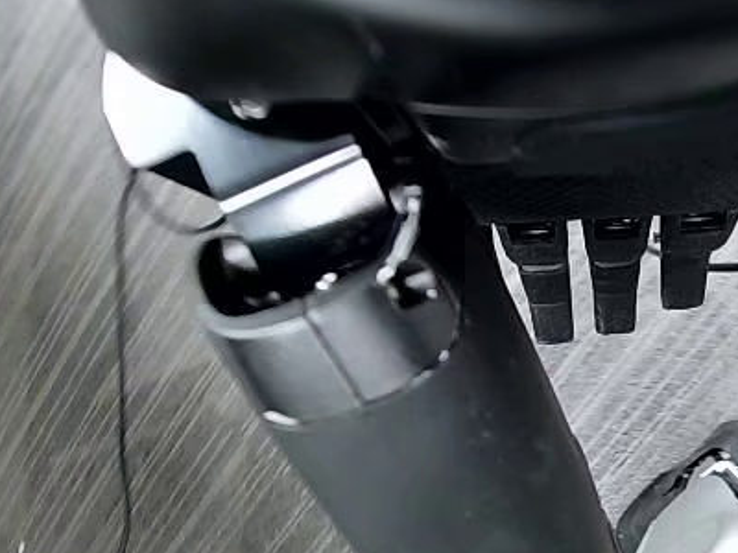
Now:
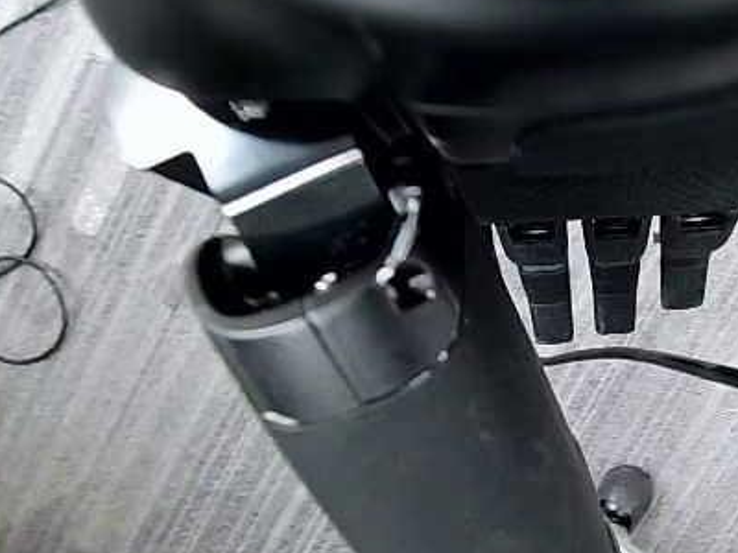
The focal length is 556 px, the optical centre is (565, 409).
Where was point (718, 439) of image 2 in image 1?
out of view
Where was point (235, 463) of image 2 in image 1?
hidden
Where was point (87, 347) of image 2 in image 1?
hidden
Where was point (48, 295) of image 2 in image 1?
hidden
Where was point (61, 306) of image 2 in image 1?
hidden
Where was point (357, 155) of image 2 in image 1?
on the gripper
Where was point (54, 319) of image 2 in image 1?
hidden
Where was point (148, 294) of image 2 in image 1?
hidden
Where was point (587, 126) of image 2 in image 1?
on the gripper
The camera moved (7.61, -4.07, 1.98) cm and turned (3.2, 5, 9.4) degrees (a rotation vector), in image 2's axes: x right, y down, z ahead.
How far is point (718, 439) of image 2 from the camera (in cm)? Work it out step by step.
Match in image 1: out of view, so can't triangulate
Depth ≈ 59.6 cm
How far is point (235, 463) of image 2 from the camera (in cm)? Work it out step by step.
Match in image 1: hidden, so can't triangulate
Depth ≈ 62.3 cm
